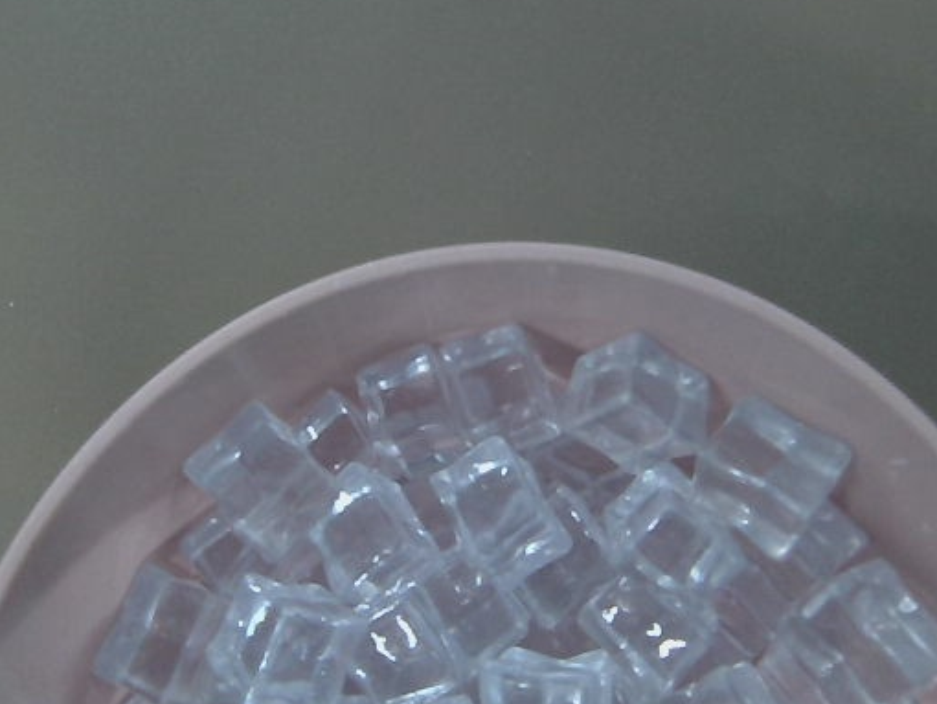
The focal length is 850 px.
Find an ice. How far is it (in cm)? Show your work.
Location: (767, 469)
Endpoints: (730, 522), (800, 423)
Apparent size = √((800 − 730)² + (522 − 423)²) = 121 px
True size ≈ 2.6 cm
Depth = focal length × true size / apparent size = 850 × 2.6 / 121 = 18.3 cm
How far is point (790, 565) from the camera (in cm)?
18.2
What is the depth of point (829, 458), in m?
0.18
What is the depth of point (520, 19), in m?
0.28
